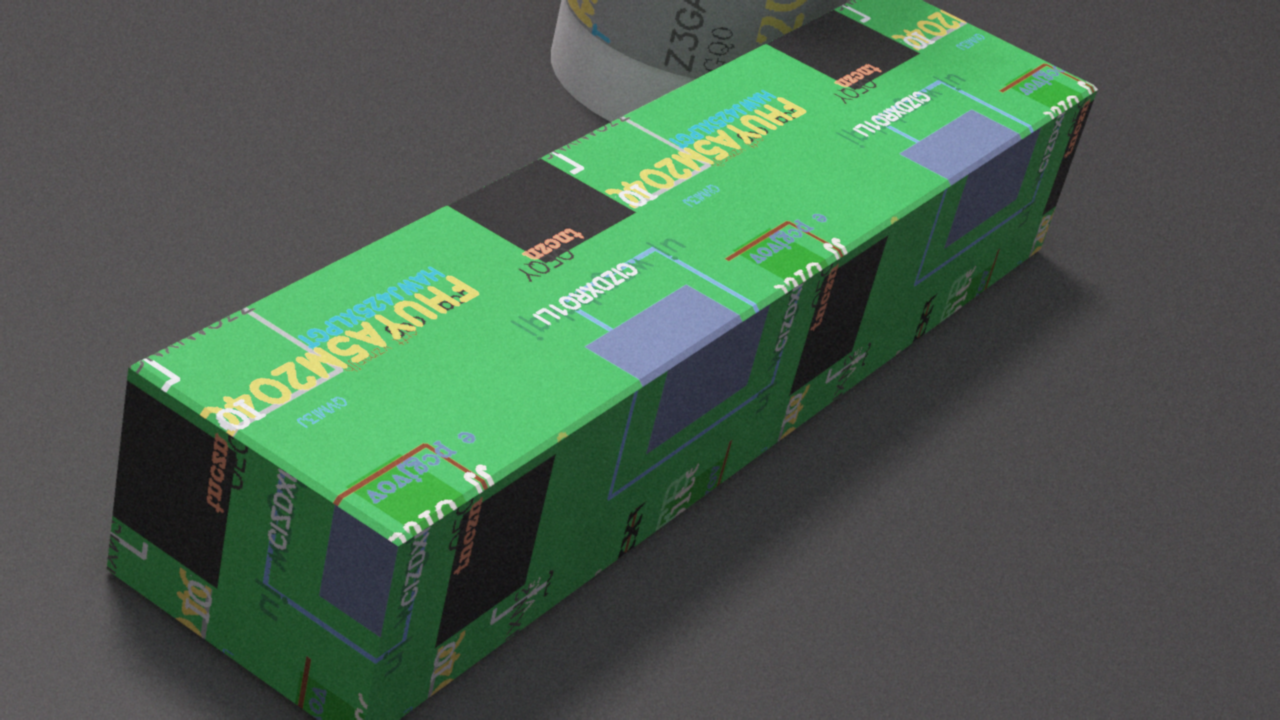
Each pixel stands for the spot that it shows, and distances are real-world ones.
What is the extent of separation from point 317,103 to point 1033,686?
18.2 cm

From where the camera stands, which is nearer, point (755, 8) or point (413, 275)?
point (413, 275)

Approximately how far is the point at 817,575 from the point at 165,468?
0.347ft

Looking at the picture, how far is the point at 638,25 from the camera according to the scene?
1.537 ft

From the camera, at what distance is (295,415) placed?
32.3 cm

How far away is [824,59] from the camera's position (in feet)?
1.44

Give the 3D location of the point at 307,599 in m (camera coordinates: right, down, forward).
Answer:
(-0.044, 0.031, 0.322)

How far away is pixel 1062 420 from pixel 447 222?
0.403ft

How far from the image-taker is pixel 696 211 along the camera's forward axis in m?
0.39

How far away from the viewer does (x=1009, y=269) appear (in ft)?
1.52

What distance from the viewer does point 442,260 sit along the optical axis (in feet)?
1.18

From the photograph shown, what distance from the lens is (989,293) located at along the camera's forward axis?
1.502 ft

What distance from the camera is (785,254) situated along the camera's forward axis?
1.252 ft

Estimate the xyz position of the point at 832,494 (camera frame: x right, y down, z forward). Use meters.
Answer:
(0.031, 0.022, 0.397)

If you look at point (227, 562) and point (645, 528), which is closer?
point (227, 562)

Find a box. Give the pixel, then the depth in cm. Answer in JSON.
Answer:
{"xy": [576, 352], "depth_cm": 34.8}

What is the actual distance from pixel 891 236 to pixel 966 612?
6.4 centimetres

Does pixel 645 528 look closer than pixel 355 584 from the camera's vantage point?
No
